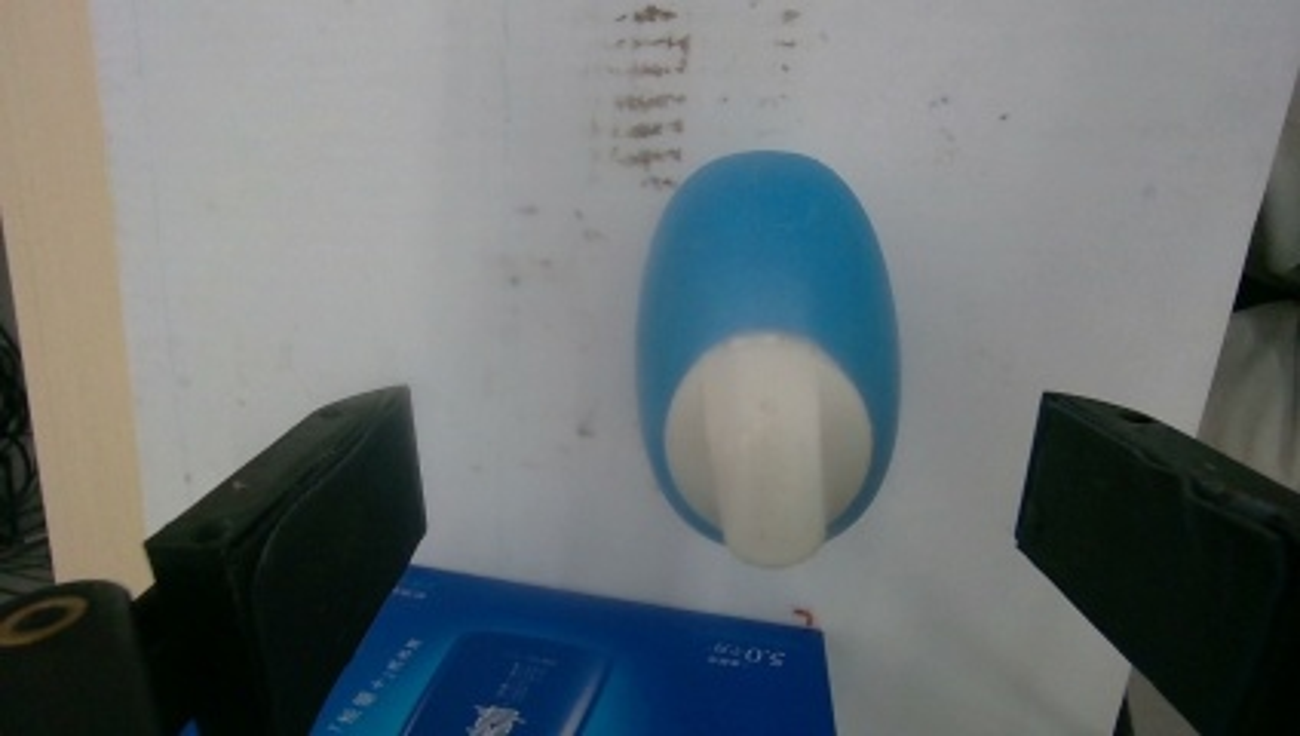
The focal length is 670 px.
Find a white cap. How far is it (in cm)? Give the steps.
Location: (771, 421)
Edge pixels: (694, 366), (839, 511)
Span in pixels = √((839 − 694)² + (511 − 366)²) = 205 px
Real span ≈ 3.2 cm
Depth = focal length × real span ÷ span in pixels = 670 × 3.2 ÷ 205 = 10.5 cm
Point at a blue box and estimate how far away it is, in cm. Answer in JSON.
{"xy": [495, 657], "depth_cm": 27.6}
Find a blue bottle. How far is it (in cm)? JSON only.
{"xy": [764, 323], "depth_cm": 11.0}
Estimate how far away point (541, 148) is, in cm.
28.7
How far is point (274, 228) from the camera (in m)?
0.32
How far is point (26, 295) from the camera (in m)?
0.36
